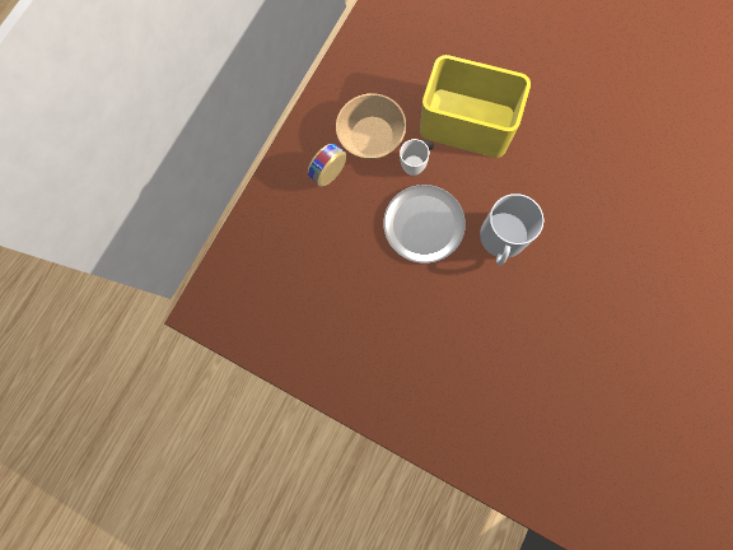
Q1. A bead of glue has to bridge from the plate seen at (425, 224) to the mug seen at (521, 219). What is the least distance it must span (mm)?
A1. 32 millimetres

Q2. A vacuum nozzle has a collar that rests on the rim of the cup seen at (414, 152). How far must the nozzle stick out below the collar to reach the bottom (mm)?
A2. 61 millimetres

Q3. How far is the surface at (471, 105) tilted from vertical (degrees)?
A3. 88°

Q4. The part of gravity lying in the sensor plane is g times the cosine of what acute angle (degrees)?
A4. 79°

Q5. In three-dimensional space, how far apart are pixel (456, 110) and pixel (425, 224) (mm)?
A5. 258 millimetres

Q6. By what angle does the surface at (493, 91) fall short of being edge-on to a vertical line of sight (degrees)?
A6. 0°

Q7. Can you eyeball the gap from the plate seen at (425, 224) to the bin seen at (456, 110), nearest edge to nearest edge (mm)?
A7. 100 millimetres

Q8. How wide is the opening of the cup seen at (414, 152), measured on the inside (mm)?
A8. 54 millimetres

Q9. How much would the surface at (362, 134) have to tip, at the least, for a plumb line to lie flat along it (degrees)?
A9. 90°

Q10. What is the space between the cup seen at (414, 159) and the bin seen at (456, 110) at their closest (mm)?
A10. 37 millimetres

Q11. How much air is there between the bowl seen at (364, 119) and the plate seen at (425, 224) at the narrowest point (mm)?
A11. 77 millimetres

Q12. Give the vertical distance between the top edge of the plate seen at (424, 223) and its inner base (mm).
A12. 11 millimetres

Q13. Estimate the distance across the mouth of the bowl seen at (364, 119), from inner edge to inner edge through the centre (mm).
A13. 135 millimetres

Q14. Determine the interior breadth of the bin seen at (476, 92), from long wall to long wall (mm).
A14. 109 millimetres

